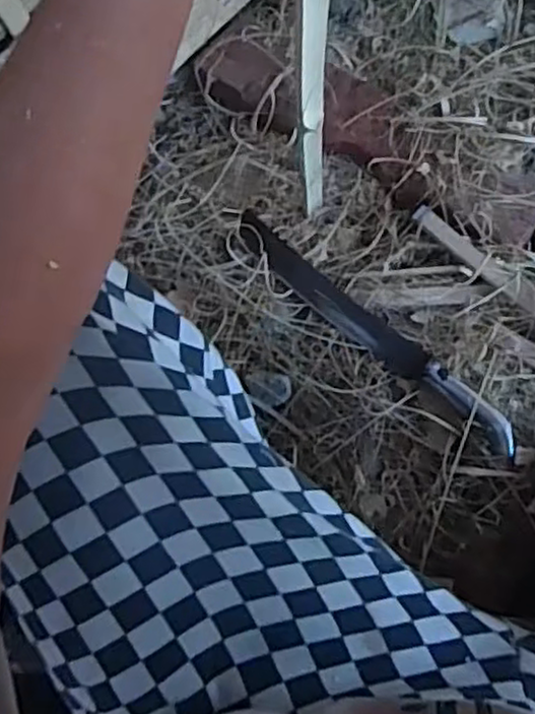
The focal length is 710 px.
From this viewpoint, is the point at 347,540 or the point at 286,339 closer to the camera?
the point at 347,540

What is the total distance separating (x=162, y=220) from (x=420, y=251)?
312 mm

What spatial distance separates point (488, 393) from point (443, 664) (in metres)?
0.38

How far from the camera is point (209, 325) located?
2.671 feet

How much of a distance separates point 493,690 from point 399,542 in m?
0.30

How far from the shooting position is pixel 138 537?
1.368ft

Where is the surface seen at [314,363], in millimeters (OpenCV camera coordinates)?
(52, 5, 797)

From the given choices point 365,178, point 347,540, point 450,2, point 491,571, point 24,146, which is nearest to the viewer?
point 24,146

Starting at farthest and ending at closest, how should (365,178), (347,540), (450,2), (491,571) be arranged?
(450,2) → (365,178) → (491,571) → (347,540)

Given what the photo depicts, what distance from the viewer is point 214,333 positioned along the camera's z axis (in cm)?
80.9

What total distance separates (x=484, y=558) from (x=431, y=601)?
29.1 cm

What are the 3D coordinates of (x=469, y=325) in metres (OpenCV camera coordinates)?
(0.228, -0.037, 0.795)

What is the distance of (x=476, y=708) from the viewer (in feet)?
1.15

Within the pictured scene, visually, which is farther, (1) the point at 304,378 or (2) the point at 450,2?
(2) the point at 450,2

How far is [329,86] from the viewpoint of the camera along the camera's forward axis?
34.13 inches

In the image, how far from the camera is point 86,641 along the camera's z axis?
42.2 cm

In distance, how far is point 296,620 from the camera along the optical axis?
1.492 ft

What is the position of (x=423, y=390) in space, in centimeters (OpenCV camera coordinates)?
(17.2, 3.5, 78.6)

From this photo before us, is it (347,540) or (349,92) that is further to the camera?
(349,92)

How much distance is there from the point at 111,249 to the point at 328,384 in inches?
19.27

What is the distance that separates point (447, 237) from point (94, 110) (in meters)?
0.59

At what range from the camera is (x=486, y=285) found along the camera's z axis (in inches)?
30.63

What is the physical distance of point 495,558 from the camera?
743mm
